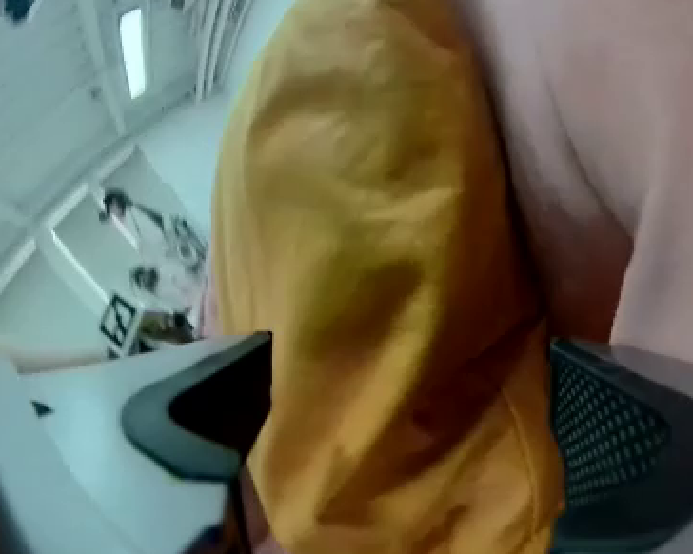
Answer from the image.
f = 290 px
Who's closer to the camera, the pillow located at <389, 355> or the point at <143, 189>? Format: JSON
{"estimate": "pillow located at <389, 355>"}
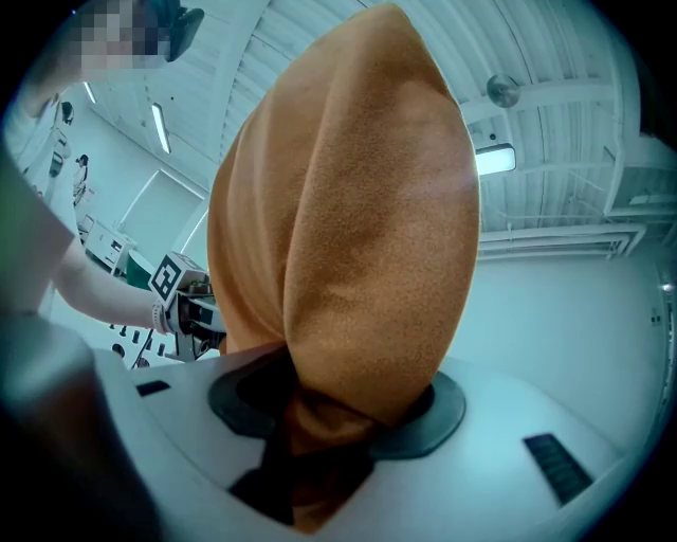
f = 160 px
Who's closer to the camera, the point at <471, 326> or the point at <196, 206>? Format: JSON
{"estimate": "point at <471, 326>"}
